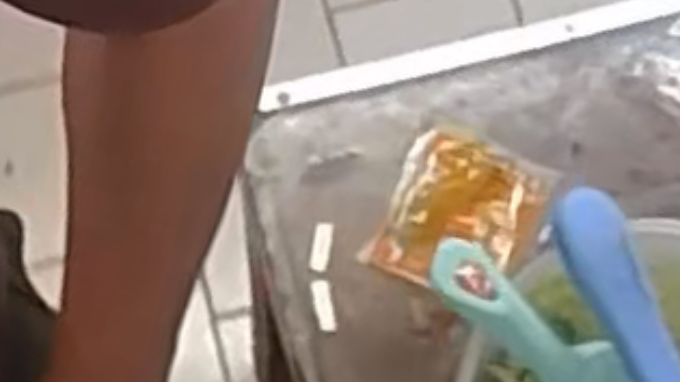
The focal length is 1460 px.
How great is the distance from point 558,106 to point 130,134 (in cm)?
30.1

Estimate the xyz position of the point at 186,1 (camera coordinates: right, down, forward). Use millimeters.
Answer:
(-35, -44, 335)

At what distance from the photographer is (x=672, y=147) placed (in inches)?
29.36

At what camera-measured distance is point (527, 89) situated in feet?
2.463

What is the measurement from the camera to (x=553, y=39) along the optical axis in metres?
0.750

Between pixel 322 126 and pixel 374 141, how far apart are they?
27mm

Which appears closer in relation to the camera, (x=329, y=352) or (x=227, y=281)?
(x=329, y=352)

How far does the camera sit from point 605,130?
0.753 m

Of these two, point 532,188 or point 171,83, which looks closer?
point 171,83

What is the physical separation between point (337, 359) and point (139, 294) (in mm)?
179

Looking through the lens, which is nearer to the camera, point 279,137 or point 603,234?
point 603,234

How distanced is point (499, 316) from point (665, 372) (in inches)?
2.88

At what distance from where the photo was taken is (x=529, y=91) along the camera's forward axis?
29.55 inches

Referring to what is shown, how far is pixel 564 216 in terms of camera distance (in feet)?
1.901

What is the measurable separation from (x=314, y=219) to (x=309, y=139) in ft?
0.147

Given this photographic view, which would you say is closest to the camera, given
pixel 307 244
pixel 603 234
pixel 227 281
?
pixel 603 234

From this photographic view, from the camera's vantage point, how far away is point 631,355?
58.7 centimetres

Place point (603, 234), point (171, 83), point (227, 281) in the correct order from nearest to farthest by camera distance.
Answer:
point (171, 83), point (603, 234), point (227, 281)

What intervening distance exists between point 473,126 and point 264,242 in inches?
4.96

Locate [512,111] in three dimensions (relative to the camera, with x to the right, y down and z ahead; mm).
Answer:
(89, -41, 752)

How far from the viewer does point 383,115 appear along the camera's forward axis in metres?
0.745

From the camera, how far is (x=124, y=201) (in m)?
0.532

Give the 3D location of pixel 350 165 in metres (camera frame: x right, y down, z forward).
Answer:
(0.005, -0.013, 0.733)
